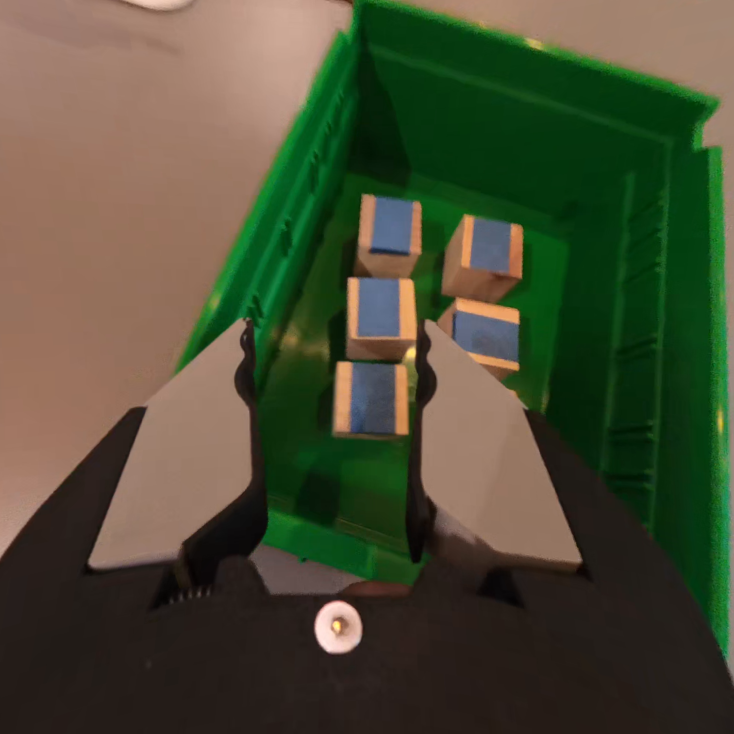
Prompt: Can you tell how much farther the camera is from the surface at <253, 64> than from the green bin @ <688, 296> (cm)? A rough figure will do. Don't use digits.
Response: Twelve centimetres

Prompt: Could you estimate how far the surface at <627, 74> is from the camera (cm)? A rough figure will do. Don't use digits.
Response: Twenty-three centimetres

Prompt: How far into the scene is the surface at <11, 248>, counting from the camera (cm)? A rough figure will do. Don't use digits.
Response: Twenty-five centimetres

